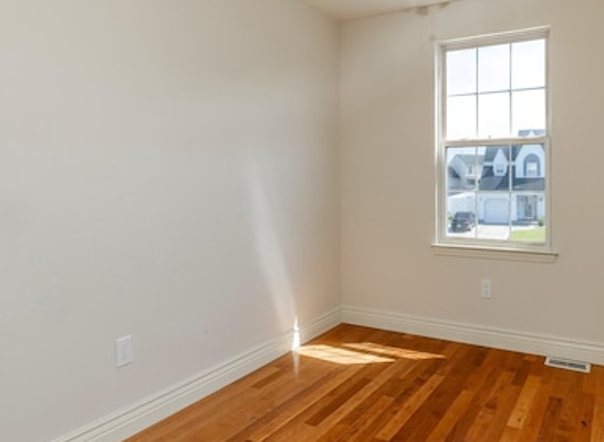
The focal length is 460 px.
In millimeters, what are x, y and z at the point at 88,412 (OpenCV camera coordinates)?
(-917, 843, 2318)

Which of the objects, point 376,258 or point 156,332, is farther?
point 376,258

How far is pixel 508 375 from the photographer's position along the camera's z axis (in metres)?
2.73

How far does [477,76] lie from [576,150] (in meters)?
0.92

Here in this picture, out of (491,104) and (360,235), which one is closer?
(491,104)

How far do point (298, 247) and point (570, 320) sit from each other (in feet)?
6.41

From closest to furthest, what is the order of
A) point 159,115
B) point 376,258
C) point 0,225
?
1. point 0,225
2. point 159,115
3. point 376,258

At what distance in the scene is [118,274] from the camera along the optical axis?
7.85 feet

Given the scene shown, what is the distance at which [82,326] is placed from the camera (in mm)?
2276

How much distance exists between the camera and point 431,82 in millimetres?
3337

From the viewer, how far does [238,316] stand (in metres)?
3.01

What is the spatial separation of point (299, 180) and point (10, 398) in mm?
2018

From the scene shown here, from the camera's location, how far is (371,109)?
365cm

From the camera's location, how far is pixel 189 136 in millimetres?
2658

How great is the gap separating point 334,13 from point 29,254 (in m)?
2.69

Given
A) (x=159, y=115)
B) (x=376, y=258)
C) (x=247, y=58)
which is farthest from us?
(x=376, y=258)

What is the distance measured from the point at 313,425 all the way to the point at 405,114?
2.27m

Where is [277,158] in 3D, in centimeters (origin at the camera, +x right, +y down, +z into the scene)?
(-15, -44, 324)

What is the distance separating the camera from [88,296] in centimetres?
229

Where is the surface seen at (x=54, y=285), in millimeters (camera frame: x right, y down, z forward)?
(-1012, 259, 2172)

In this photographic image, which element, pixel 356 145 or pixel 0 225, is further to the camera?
pixel 356 145

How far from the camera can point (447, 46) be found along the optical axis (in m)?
3.31

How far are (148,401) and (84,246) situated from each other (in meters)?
0.87
